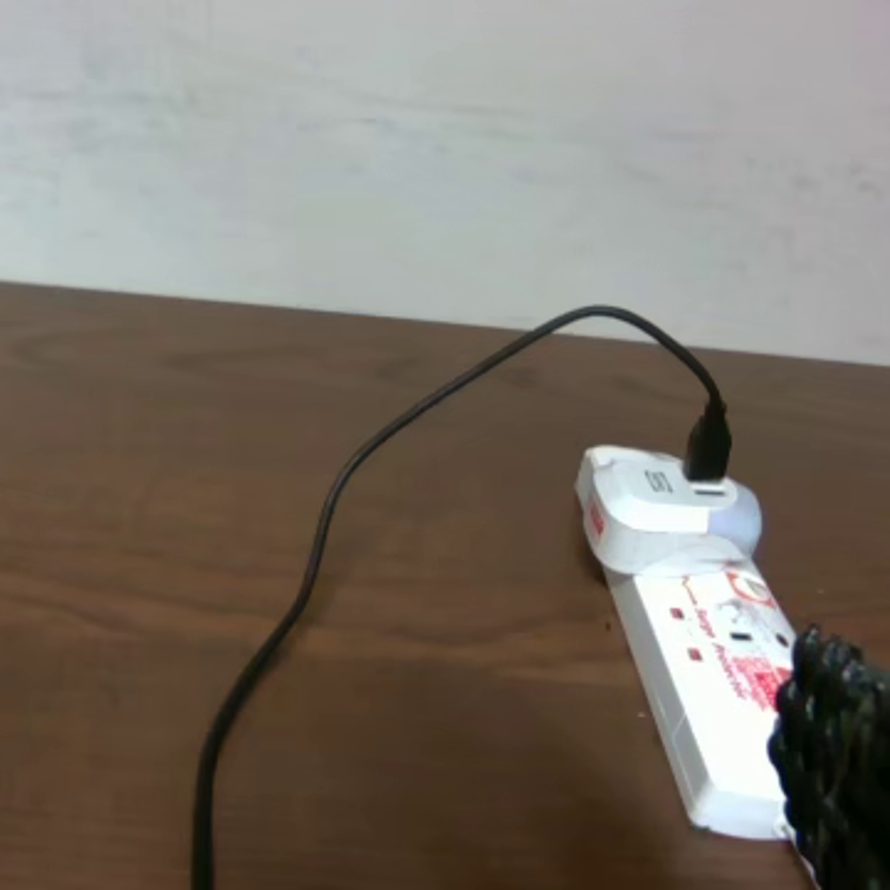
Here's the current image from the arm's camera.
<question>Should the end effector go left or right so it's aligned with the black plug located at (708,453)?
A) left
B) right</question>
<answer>B)</answer>
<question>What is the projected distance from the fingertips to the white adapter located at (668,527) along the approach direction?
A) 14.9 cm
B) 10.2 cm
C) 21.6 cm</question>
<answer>C)</answer>
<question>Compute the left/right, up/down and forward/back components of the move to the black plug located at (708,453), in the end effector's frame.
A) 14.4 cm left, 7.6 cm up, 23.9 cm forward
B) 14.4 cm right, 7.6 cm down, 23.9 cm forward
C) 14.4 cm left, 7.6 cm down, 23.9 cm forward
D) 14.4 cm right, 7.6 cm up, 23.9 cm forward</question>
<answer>B)</answer>
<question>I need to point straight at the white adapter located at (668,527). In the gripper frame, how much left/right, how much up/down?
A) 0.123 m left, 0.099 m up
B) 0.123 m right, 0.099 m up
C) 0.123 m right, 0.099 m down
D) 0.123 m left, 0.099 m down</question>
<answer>C)</answer>
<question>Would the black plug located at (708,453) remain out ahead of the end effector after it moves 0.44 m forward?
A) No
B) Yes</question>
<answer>A)</answer>
